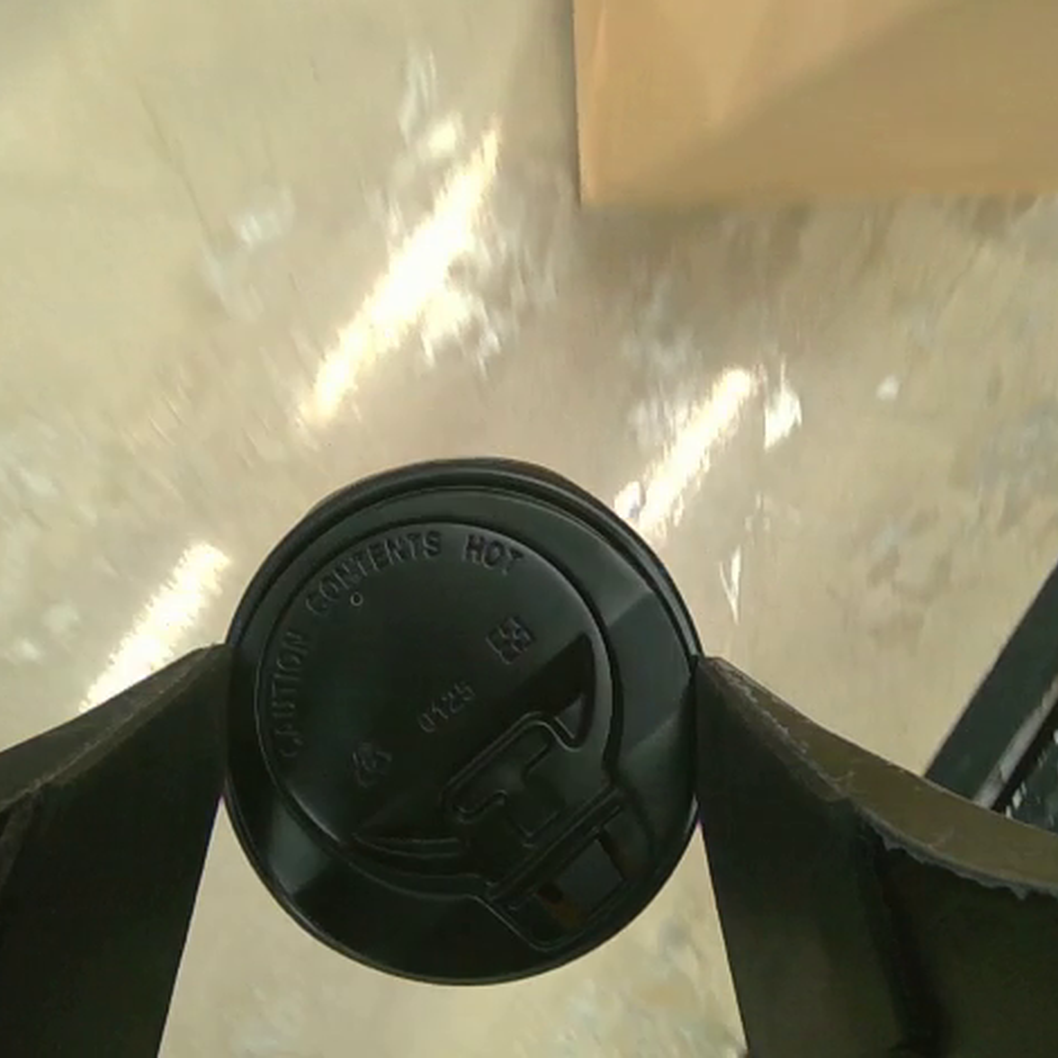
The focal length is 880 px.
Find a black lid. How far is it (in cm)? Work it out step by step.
Pixel: (460, 710)
Edges: (459, 980), (466, 463)
Size in the image = √((466 - 459)² + (980 - 463)²) = 517 px
Real size ≈ 8.3 cm
Depth = focal length × real size / size in the image = 880 × 8.3 / 517 = 14.1 cm
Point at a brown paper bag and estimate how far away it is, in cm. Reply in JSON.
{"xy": [725, 88], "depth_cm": 33.8}
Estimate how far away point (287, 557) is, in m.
0.148
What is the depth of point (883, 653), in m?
0.365
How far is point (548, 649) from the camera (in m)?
0.143
